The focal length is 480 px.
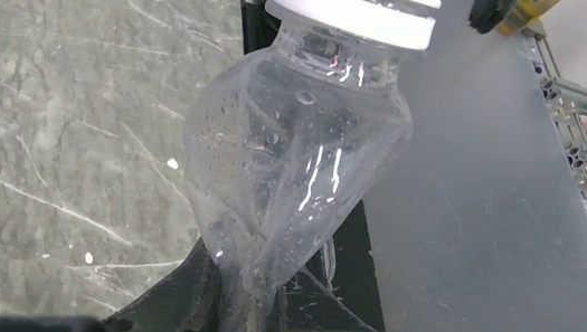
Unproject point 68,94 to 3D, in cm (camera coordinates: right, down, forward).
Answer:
(-18.7, -5.9, 39.5)

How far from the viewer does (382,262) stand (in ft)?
1.53

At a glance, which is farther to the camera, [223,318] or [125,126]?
[125,126]

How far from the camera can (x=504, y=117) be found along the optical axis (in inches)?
27.05

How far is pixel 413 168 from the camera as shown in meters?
0.55

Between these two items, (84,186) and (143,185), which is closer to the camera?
(84,186)

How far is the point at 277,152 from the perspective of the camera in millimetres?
89

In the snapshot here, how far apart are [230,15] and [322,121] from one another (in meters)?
0.47

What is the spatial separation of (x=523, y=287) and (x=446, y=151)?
0.18 m

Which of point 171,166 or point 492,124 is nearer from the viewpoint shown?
point 171,166

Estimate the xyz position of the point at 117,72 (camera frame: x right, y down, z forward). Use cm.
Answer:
(-15.7, -8.4, 42.7)

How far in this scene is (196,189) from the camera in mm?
112

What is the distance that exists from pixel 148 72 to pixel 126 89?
30mm

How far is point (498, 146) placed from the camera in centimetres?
64.7

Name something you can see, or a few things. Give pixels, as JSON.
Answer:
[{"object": "clear plastic bottle", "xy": [294, 158]}]

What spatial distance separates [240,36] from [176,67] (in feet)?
0.30

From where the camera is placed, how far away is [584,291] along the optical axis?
59.9 cm

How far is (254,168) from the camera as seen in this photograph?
0.304 ft
